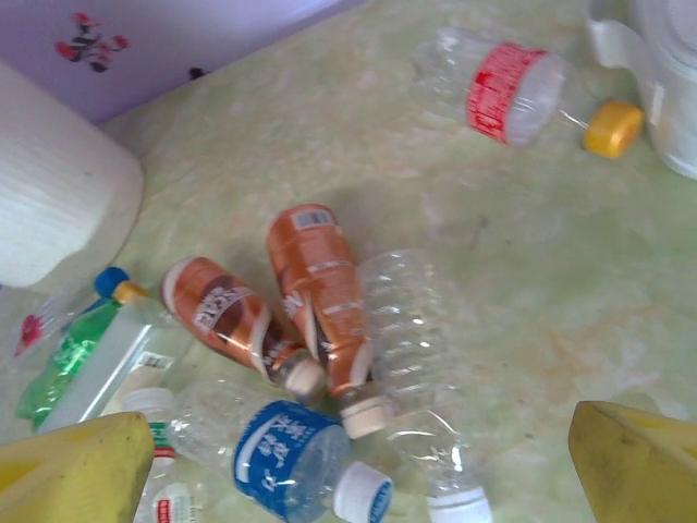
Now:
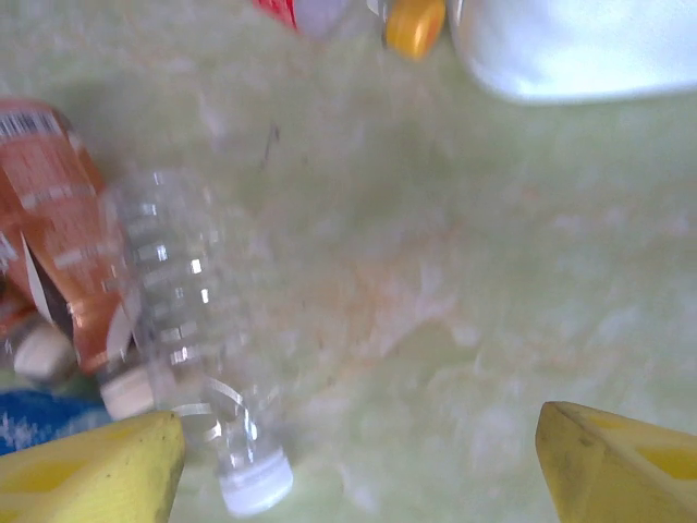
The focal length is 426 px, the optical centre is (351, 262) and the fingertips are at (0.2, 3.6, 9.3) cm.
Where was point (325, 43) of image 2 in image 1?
[528, 150]
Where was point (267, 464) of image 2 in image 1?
[469, 497]
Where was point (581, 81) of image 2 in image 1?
out of view
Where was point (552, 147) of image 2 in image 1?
out of view
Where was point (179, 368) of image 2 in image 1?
[401, 401]
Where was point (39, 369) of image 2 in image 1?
[302, 389]
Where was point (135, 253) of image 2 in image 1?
[375, 309]
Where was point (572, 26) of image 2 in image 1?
out of view
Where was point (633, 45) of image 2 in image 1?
out of view
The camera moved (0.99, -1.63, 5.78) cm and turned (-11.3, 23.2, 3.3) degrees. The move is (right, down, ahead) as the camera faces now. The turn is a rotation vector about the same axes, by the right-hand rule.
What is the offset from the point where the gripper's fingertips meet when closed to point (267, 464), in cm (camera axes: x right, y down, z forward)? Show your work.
In image 1: (469, 497)
Lens distortion: small
With the camera's turn undone = (469, 497) rotated by (11.3, -23.2, -3.3) degrees = (300, 390)
Shift in y = 390 - 464 = -74 px
Pixels from centre = 390 - 262 = 128 px
Depth = (focal length * move down - pixels from centre * move ahead) / shift = (426 * (-1.63) - 128 * 5.78) / (-74) = (-694.38 - 739.84) / (-74) = -1434.22 / (-74) = 19.4 cm
Right of the camera: about -3.9 cm
Down from the camera: about 9.3 cm
From the fingertips = (right, down, depth) - fingertips = (-3.9, 9.3, 19.4) - (0.2, 3.6, 9.3) = (-4.1, 5.7, 10.1) cm
Would closing now pinch that exact spot? no
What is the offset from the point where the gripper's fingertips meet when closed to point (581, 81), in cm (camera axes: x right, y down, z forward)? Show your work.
In image 1: out of view, so can't triangulate
Estimated depth: about 20.2 cm
Right of the camera: about 11.0 cm
Down from the camera: about -8.7 cm
From the fingertips = (right, down, depth) - fingertips = (11.0, -8.7, 20.2) - (0.2, 3.6, 9.3) = (10.8, -12.3, 10.9) cm
Would closing now pinch that exact spot? no
